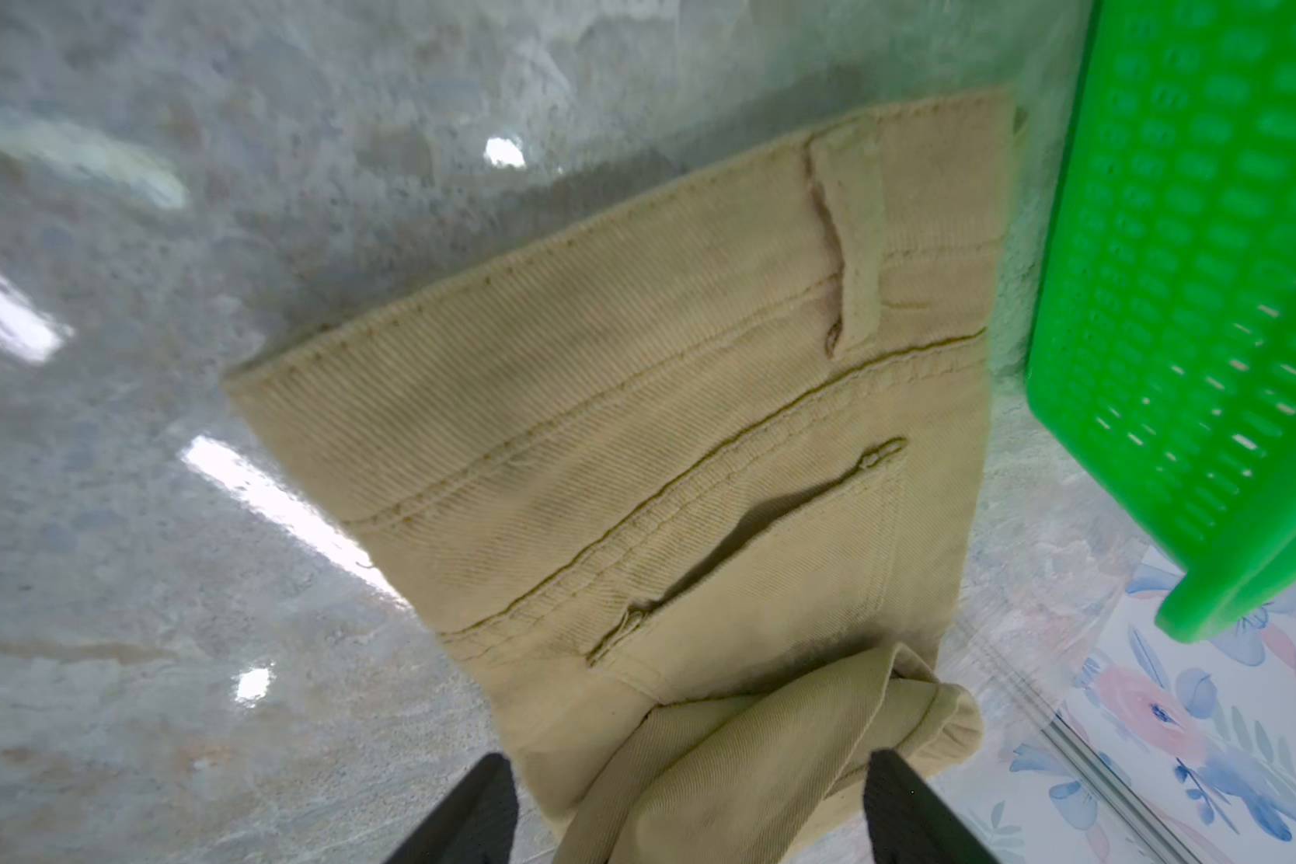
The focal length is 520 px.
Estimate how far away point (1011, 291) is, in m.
0.182
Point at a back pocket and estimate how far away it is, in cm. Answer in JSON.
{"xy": [772, 610], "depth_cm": 19.2}
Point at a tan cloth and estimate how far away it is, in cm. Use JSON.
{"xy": [642, 448], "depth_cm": 12.4}
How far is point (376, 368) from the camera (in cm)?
8.9
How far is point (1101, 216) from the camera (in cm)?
14.7
